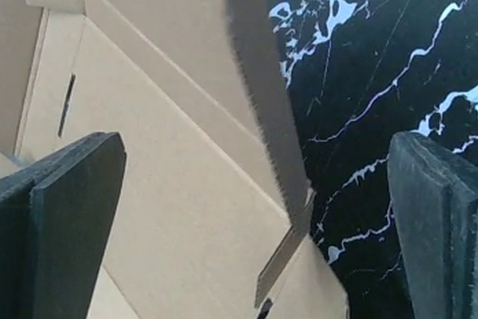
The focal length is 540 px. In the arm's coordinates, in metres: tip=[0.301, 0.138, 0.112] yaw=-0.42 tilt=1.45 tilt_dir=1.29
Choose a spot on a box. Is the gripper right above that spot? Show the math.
Box: at (117, 105)
Spot straight below the gripper: (447, 207)
Gap right in the picture ≈ -0.164 m
Gap up in the picture ≈ 0.086 m
Picture right, in the arm's axes = (cos(yaw), sin(yaw)) = (cos(-0.42), sin(-0.42)) = (0.913, -0.408)
Picture up, in the arm's axes = (-sin(yaw), cos(yaw)) = (0.408, 0.913)
Move = gap right × picture right + gap up × picture up = -0.164 × (0.913, -0.408) + 0.086 × (0.408, 0.913) = (-0.115, 0.145) m
Target = tip + move = (0.301, 0.138) + (-0.115, 0.145) = (0.186, 0.283) m
Distance to move = √((-0.115)² + 0.145²) = 0.185 m
Lined up (within 0.02 m)? 0.185 ≥ 0.02, so no
